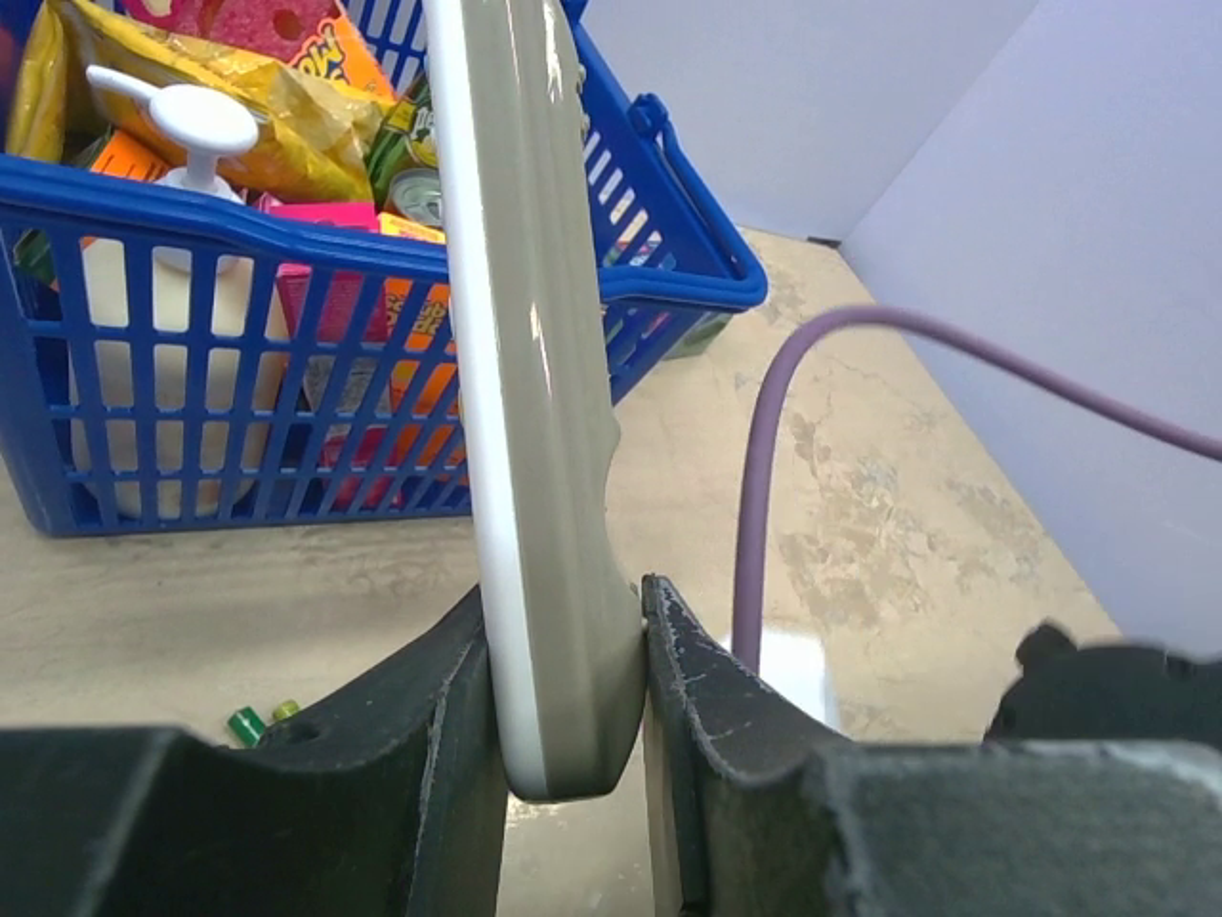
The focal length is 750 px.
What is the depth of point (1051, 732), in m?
0.151
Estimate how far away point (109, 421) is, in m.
0.261
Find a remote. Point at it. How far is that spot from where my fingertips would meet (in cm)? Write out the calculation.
Where the fingertips would meet: at (582, 587), depth ≈ 14.8 cm
Remote: at (526, 344), depth ≈ 10.1 cm
Ahead = object depth − fingertip depth = 10.1 − 14.8 = -4.7 cm
Right of the fingertips ≈ -0.5 cm
Down from the fingertips ≈ -4.1 cm
Straight-line distance = √(ahead² + right² + down²) = √((-4.7)² + (-0.5)² + (-4.1)²) = 6.3 cm
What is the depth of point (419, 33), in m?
0.521
